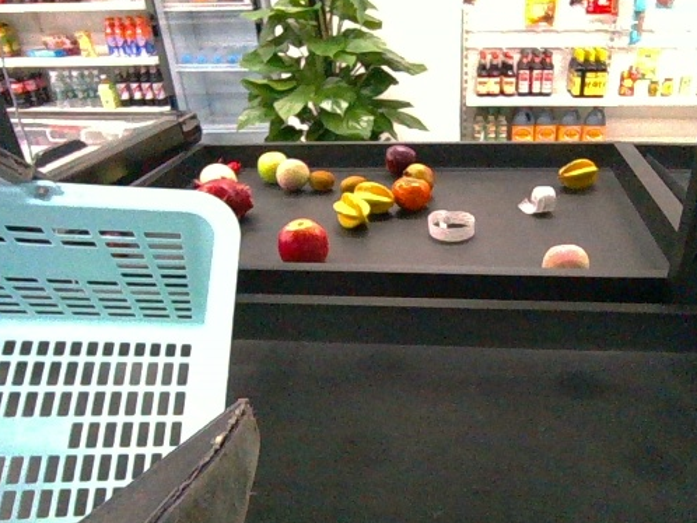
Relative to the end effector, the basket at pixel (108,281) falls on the left.
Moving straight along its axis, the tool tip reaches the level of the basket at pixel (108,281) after 30.3 cm.
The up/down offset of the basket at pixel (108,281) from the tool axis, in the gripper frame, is 14.4 cm down.
